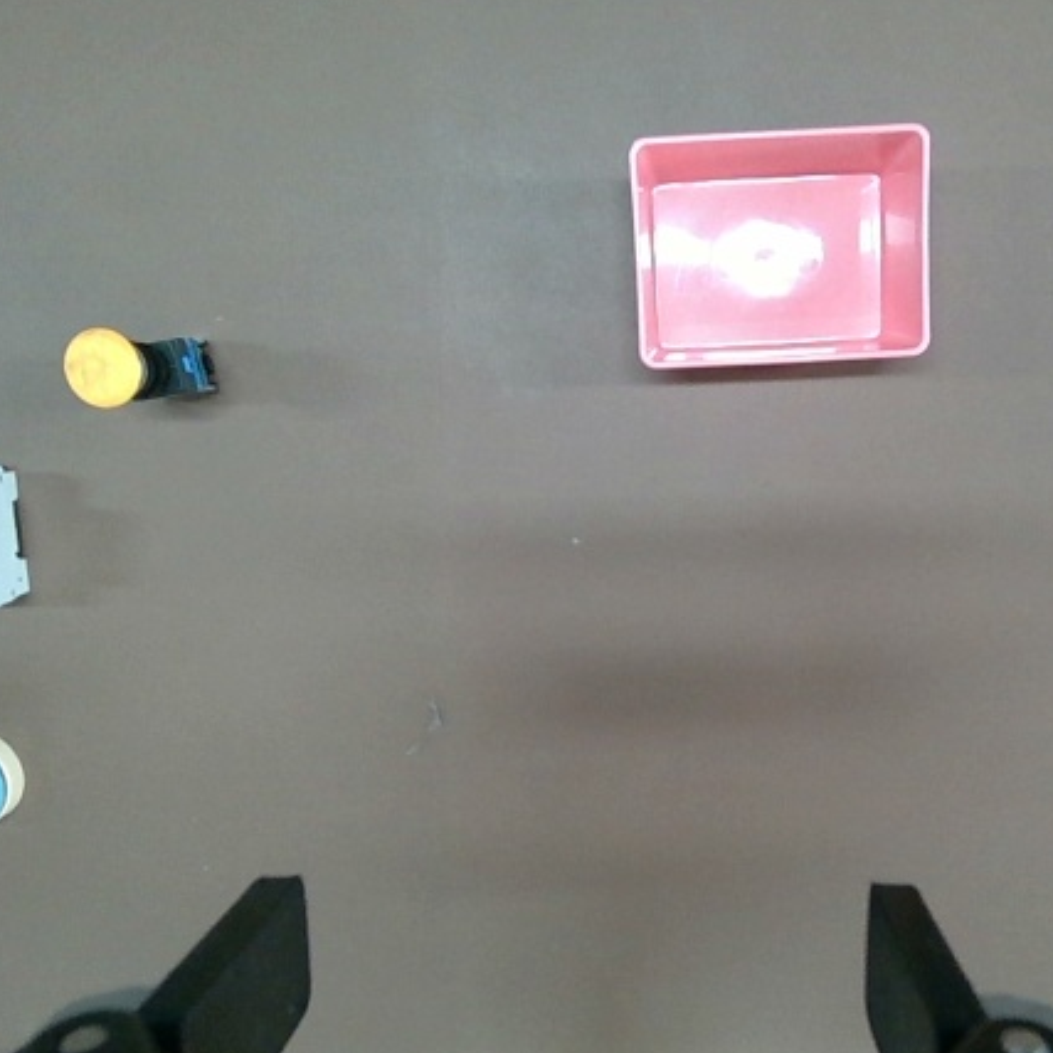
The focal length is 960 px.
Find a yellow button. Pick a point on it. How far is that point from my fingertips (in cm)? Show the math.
Where the fingertips would meet: pixel (596, 908), depth ≈ 16.4 cm
Yellow button: pixel (102, 361), depth ≈ 46.8 cm
Ahead = object depth - fingertip depth = 46.8 - 16.4 = 30.4 cm
Right of the fingertips ≈ -26.4 cm
Down from the fingertips ≈ -15.9 cm
Distance = √(ahead² + right² + down²) = √(30.4² + (-26.4)² + (-15.9)²) = 43.3 cm
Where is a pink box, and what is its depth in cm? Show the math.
Pixel: (782, 237)
Edge pixels: (778, 131), (790, 360)
Size in pixels = √((790 - 778)² + (360 - 131)²) = 229 px
Physical size ≈ 11.9 cm
Depth = focal length × physical size / size in pixels = 960 × 11.9 / 229 = 49.9 cm
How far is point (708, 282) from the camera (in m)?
0.535
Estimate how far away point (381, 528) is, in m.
0.563
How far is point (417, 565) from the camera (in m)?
0.568
